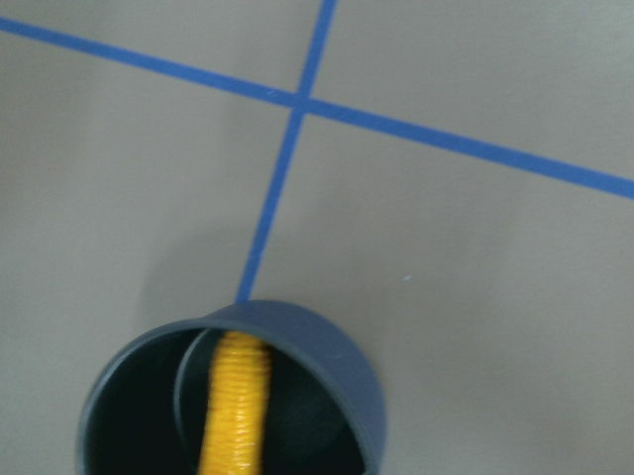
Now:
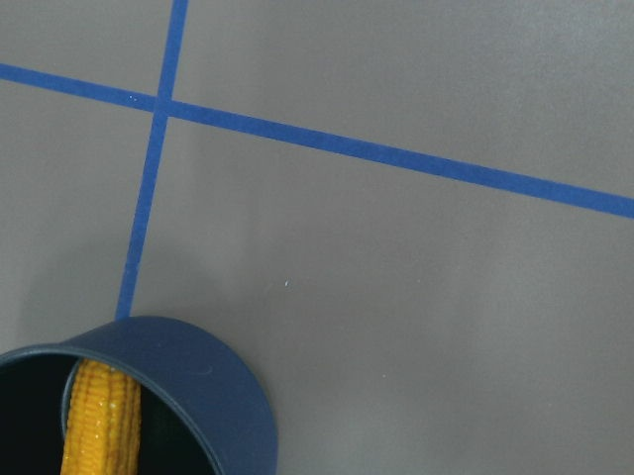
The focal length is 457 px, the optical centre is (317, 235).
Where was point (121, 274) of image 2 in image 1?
[245, 259]
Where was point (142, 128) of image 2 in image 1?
[278, 122]
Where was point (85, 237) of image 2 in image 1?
[213, 222]
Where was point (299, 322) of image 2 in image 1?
[418, 317]
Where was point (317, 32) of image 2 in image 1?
[460, 40]
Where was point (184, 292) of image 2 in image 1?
[306, 280]
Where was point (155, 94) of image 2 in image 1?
[294, 91]
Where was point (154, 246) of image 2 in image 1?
[279, 235]
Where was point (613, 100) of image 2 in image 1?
out of view
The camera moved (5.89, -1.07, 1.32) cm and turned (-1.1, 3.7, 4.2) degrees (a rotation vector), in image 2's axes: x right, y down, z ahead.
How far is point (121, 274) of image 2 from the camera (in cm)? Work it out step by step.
Match in image 1: (245, 259)
Lens distortion: small
Corrected for the turn = (245, 259) rotated by (1.1, -3.7, -4.2) degrees = (216, 257)
Disparity in x = 216 - 121 = 95 px
Pixels from centre = 216 - 317 = -101 px
Depth = (focal length × move right - pixels from centre × move ahead) / disparity = (457 × 5.89 - (-101) × 1.32) / 95 = (2691.73 - (-133.32)) / 95 = 2825.05 / 95 = 29.7 cm
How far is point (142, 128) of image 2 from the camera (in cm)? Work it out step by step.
Match in image 1: (278, 122)
Lens distortion: small
Corrected for the turn = (278, 122) rotated by (1.1, -3.7, -4.2) degrees = (239, 116)
Disparity in x = 239 - 142 = 97 px
Pixels from centre = 239 - 317 = -78 px
Depth = (focal length × move right - pixels from centre × move ahead) / disparity = (457 × 5.89 - (-78) × 1.32) / 97 = (2691.73 - (-102.96)) / 97 = 2794.69 / 97 = 28.8 cm
